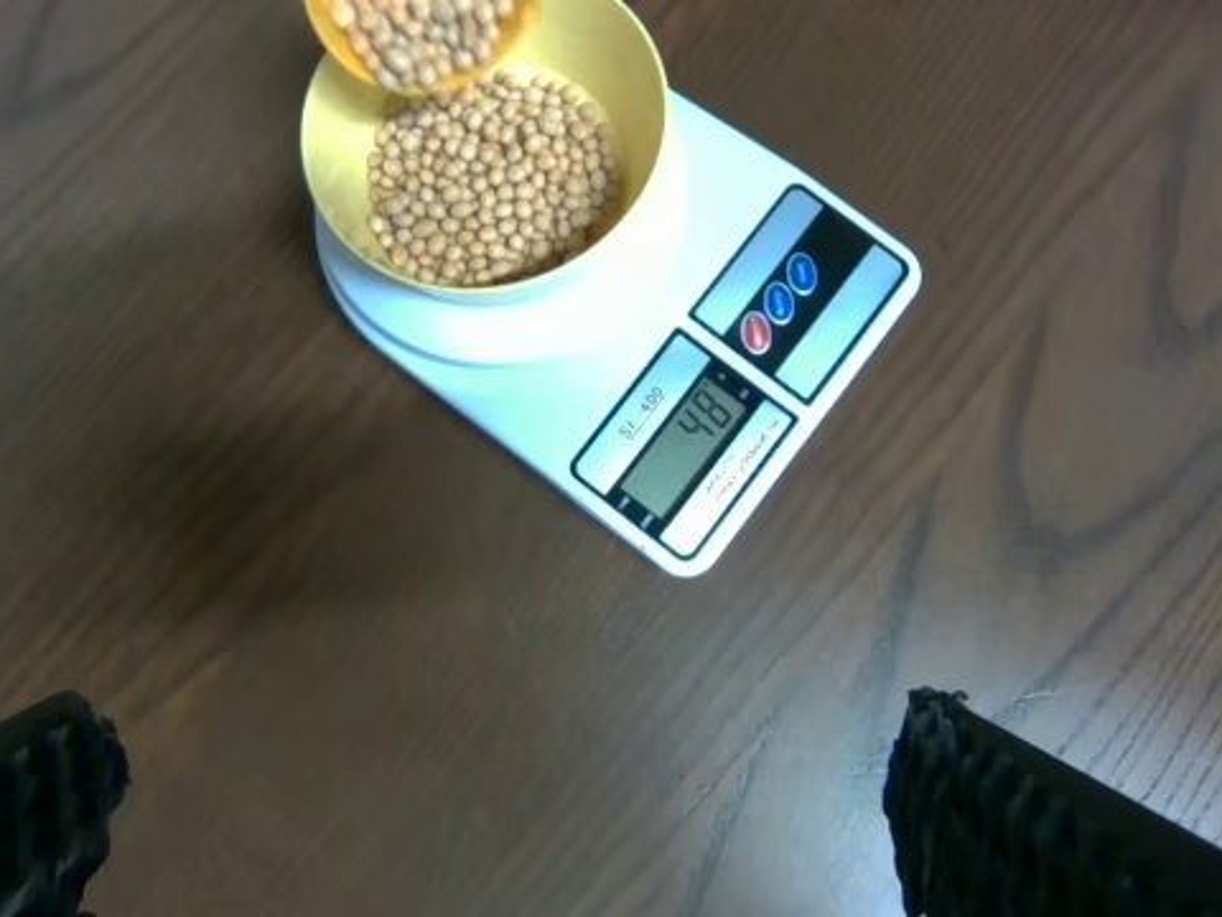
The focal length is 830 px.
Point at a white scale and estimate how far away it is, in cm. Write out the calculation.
Pixel: (653, 380)
Edges: (487, 430), (720, 121)
Span in pixels = sqrt((720 - 487)**2 + (430 - 121)**2) = 387 px
Physical span ~ 15.1 cm
Depth = focal length * physical span / span in pixels = 830 * 15.1 / 387 = 32.4 cm
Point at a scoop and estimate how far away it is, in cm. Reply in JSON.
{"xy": [500, 52], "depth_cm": 26.6}
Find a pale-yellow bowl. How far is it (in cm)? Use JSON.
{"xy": [586, 47], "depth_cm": 28.5}
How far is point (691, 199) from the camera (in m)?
0.314
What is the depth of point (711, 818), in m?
0.288
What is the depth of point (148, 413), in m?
0.345
